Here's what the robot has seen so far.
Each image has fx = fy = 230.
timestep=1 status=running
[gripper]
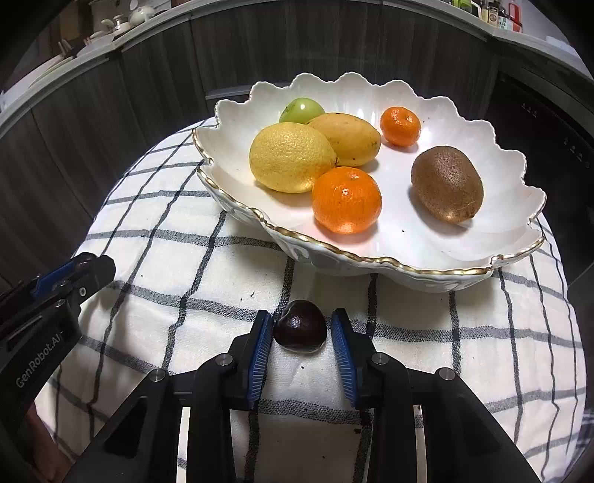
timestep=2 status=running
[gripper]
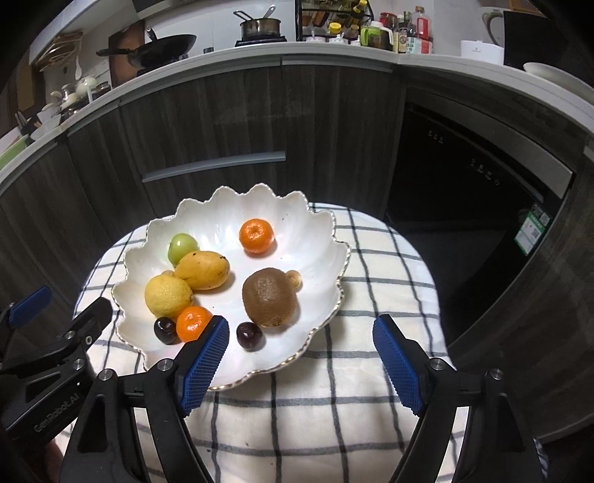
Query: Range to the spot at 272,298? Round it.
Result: 22cm
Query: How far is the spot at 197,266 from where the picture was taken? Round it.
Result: 26cm
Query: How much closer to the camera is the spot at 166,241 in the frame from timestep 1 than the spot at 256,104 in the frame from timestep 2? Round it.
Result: 44cm
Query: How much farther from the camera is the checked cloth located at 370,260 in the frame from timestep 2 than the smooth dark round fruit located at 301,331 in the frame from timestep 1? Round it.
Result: 21cm
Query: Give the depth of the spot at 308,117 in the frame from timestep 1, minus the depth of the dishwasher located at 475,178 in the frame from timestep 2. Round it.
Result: -18cm
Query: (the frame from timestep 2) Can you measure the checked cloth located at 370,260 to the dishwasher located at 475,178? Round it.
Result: 33cm
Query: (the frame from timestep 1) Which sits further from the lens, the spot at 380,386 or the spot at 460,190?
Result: the spot at 460,190
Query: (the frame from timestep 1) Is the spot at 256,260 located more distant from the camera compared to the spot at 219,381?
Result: yes
